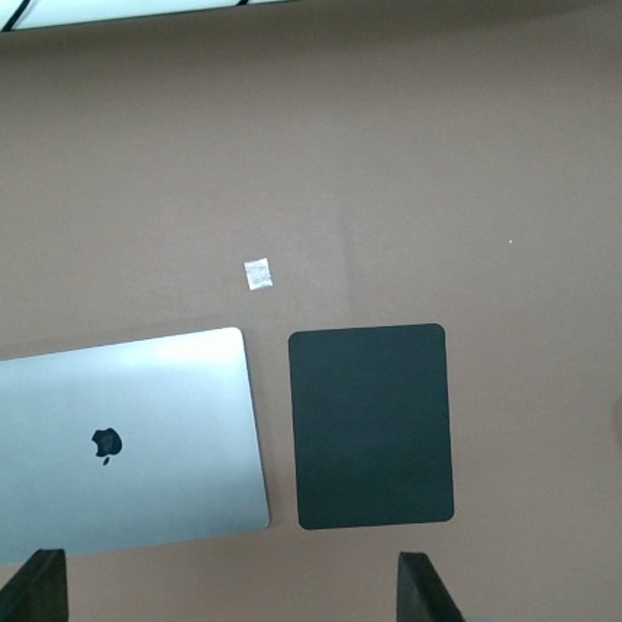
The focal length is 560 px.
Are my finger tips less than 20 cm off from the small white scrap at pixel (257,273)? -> No
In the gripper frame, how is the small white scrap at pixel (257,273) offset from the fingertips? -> Left 0.2 cm / up 10.7 cm / forward 43.3 cm
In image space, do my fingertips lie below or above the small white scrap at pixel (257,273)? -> Below
